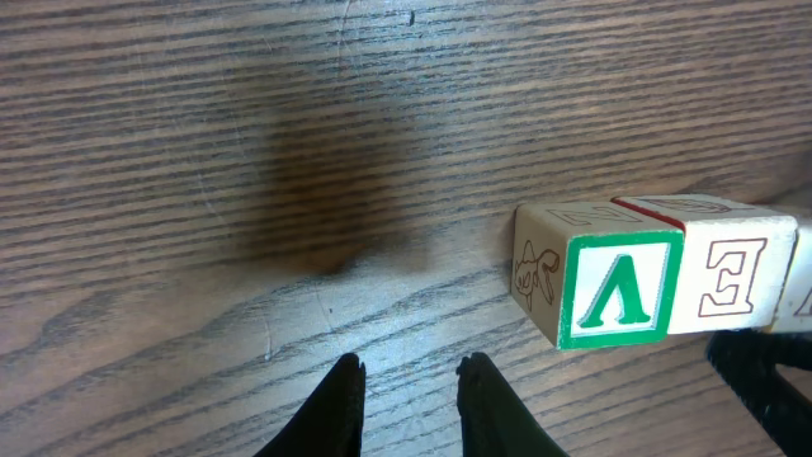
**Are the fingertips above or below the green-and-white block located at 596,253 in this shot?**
below

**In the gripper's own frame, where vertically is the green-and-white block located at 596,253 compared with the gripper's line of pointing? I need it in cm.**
up by 2.6

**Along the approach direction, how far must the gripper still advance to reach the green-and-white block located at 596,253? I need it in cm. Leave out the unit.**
1.1

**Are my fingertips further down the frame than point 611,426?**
no

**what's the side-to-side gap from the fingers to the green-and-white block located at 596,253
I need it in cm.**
right by 4.4

